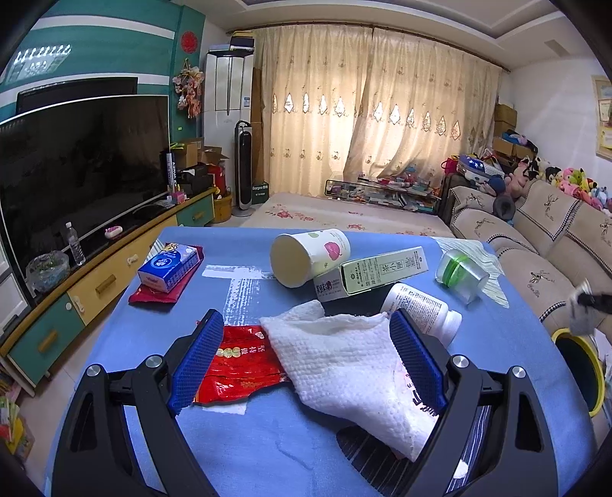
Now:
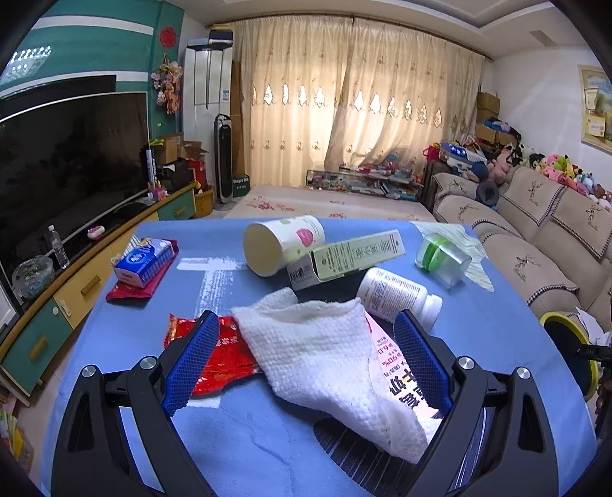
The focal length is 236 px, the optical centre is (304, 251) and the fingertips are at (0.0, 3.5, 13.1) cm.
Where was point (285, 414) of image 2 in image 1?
[310, 421]
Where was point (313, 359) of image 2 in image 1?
[341, 370]
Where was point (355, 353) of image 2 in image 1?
[381, 365]
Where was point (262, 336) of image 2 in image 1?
[292, 346]
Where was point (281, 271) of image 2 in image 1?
[308, 283]
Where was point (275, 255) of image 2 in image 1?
[304, 267]
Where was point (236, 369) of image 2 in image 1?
[263, 377]
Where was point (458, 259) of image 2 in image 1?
[477, 276]
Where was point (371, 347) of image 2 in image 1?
[396, 360]
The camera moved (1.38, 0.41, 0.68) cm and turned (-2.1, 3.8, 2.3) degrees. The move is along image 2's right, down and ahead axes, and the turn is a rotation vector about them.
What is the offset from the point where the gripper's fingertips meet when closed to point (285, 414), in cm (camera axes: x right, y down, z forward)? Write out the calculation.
In image 1: (310, 421)
Lens distortion: too large to triangulate
Depth by eye ≈ 14.4 cm
Right of the camera ≈ -1.3 cm
Down from the camera ≈ 12.0 cm
Offset = (right, down, depth) − fingertips = (-1.3, 12.0, 14.4) − (0.0, 3.5, 13.1) = (-1.3, 8.5, 1.3) cm
Between the fingers? no
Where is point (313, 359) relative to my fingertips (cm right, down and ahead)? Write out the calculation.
In image 1: (341, 370)
Lens distortion: too large to triangulate
Depth by eye ≈ 14.6 cm
Right of the camera ≈ 0.6 cm
Down from the camera ≈ 7.2 cm
Offset = (right, down, depth) − fingertips = (0.6, 7.2, 14.6) − (0.0, 3.5, 13.1) = (0.6, 3.7, 1.5) cm
Between the fingers? no
